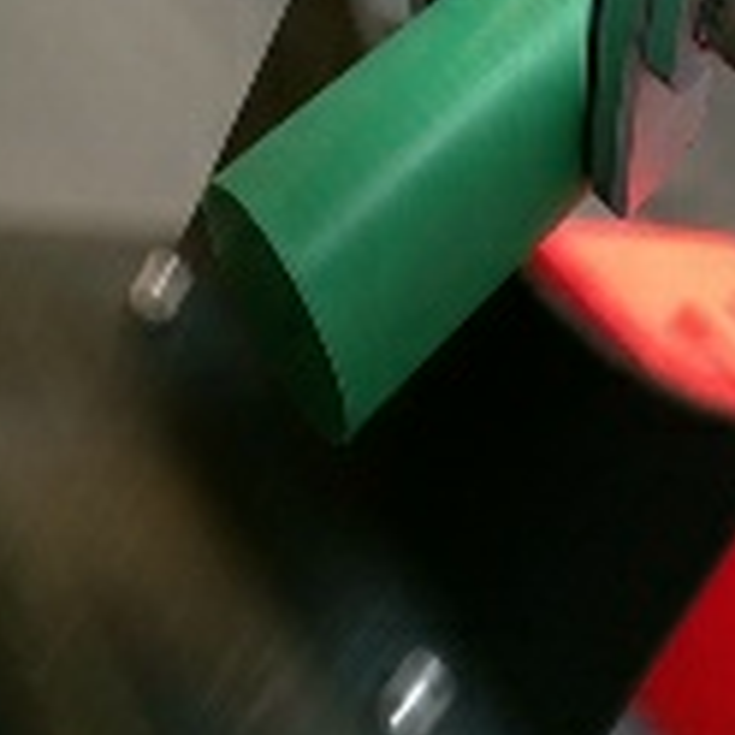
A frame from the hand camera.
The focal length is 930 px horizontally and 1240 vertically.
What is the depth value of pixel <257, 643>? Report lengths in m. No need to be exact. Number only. 0.15
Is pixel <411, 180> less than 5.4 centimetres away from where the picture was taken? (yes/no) no
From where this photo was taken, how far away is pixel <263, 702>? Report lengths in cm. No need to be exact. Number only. 14
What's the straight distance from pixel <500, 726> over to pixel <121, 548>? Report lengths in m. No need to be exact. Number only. 0.07
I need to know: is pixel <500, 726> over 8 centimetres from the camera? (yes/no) yes
